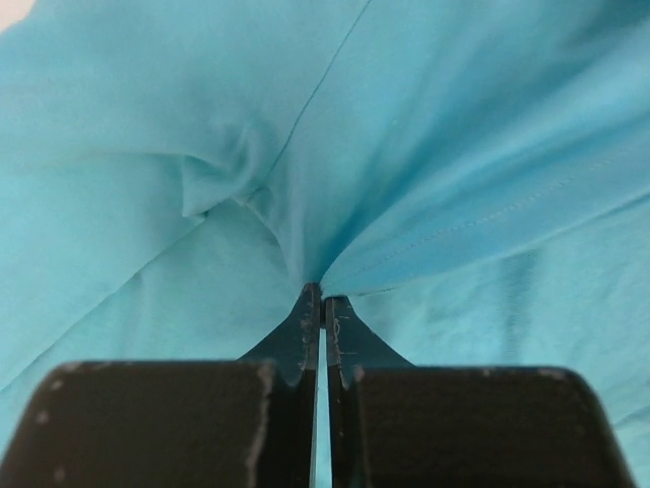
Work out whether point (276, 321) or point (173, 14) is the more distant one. Point (276, 321) is more distant.
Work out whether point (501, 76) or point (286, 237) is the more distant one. Point (286, 237) is more distant.
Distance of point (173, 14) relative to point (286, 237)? 8.6 centimeters or so.
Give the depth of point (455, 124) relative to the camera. Approximately 13.7 centimeters.
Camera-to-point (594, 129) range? It's 12.9 centimeters away.
